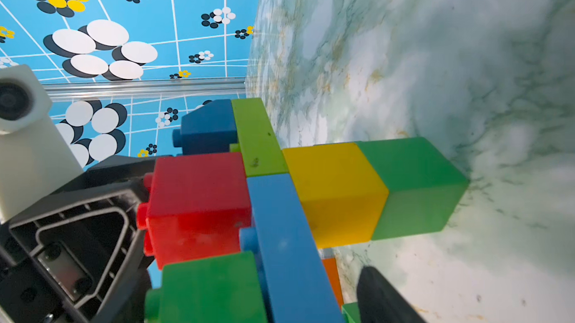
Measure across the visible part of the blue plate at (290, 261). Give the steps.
True size ≈ 1.9 cm
Edge pixels: (260, 282), (322, 263)
Apparent size = √((322 − 260)² + (282 − 263)²) = 65 px
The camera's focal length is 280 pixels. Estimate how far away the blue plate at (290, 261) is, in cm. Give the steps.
Distance from the camera = focal length × true size ÷ apparent size = 280 × 1.9 ÷ 65 = 8.2 cm
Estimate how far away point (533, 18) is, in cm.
9.0
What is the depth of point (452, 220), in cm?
12.6
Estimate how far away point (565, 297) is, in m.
0.087
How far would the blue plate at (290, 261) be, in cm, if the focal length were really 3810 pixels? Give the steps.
Distance from the camera = focal length × true size ÷ apparent size = 3810 × 1.9 ÷ 65 = 111.4 cm
